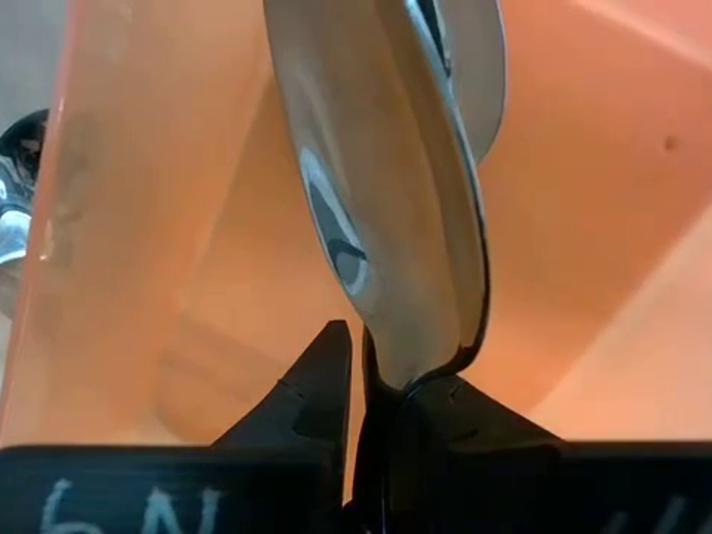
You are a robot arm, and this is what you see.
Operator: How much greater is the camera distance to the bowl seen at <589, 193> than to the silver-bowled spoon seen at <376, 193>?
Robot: The bowl seen at <589, 193> is farther by 4.2 cm.
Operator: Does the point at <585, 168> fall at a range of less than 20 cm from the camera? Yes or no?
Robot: Yes.
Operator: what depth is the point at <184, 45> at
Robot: Maybe 11.8 cm.
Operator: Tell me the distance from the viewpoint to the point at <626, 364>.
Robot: Roughly 13.8 cm.
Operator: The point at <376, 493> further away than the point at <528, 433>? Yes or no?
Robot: Yes.
